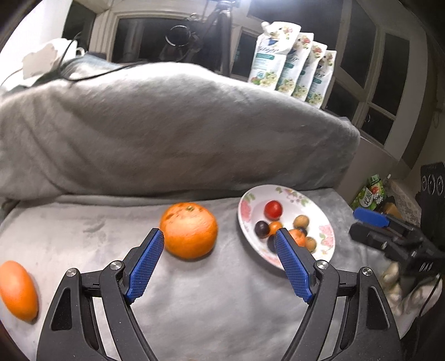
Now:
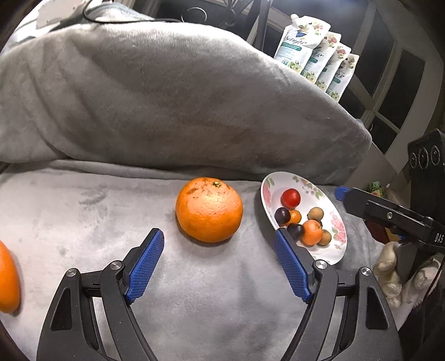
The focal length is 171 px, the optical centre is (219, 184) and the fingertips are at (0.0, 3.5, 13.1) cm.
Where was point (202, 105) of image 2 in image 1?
[171, 140]
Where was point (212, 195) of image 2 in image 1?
[185, 219]
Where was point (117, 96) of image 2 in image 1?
[100, 143]
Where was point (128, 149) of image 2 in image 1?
[118, 183]
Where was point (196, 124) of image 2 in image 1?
[169, 157]
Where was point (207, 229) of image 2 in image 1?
[183, 248]
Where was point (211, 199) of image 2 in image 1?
[184, 222]
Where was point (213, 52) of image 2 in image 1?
[170, 92]
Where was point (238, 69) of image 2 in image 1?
[196, 102]
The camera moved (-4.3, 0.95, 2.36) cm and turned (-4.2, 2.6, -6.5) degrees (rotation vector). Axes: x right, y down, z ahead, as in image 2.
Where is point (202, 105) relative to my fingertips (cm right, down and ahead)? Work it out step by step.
Match in image 1: (171, 140)
Lens distortion: too large to triangulate
Estimated depth ≈ 16.7 cm
Right of the camera ≈ -1.7 cm
Down from the camera ≈ -8.4 cm
From the fingertips = (right, down, depth) - fingertips = (-1.7, -8.4, 16.7) - (0.0, 3.5, 13.1) = (-1.7, -11.9, 3.6) cm
Between the fingers? no
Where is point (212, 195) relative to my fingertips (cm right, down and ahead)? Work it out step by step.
Match in image 1: (185, 219)
Lens distortion: small
Without the rotation = (185, 219) rotated by (4.2, -2.6, 6.5) degrees = (174, 202)
Parallax in x = 174 - 212 = -38 px
Pixels from centre = 174 - 219 = -45 px
Depth = (focal length · move right - pixels from centre · move ahead) / parallax = (171 · (-4.3) - (-45) · 2.36) / (-38) = (-735.3 - (-106.2)) / (-38) = -629.1 / (-38) = 16.6 cm
Right of the camera = (x - centre x) · depth / focal length = (212 - 219) · 16.6 / 171 = -0.7 cm
Down from the camera = (y - centre y) · depth / focal length = (195 - 184) · 16.6 / 171 = 1.1 cm
From the fingertips = (right, down, depth) - fingertips = (-0.7, 1.1, 16.6) - (0.0, 3.5, 13.1) = (-0.7, -2.4, 3.5) cm
Between the fingers? no
